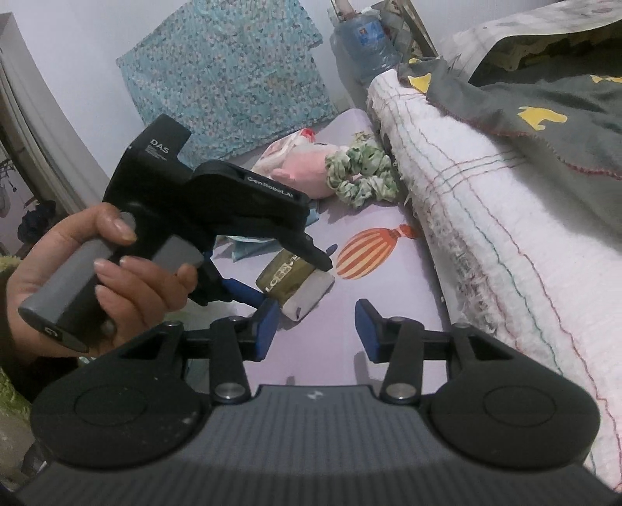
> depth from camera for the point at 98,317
roughly 13.3 cm
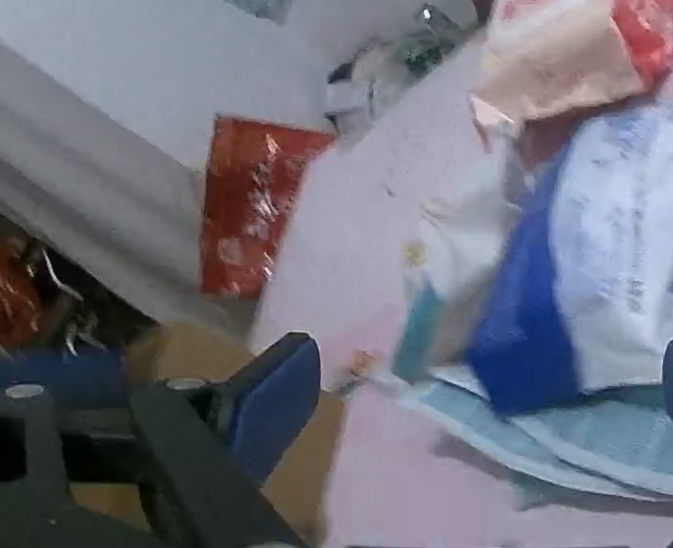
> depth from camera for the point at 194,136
roughly 176.2 cm
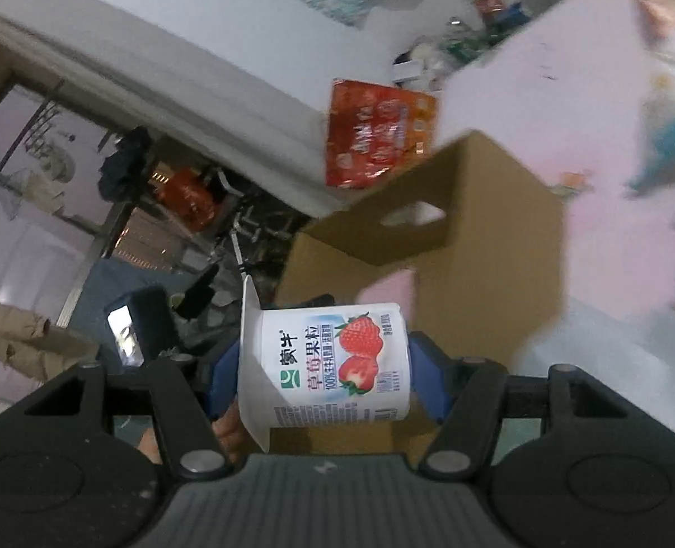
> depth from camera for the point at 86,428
roughly 6.0 cm
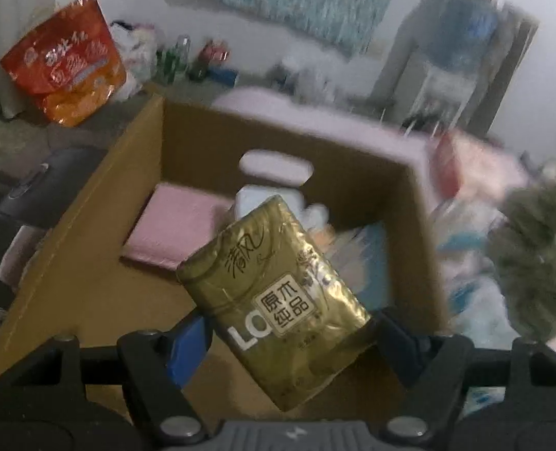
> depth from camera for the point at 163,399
roughly 7.0 cm
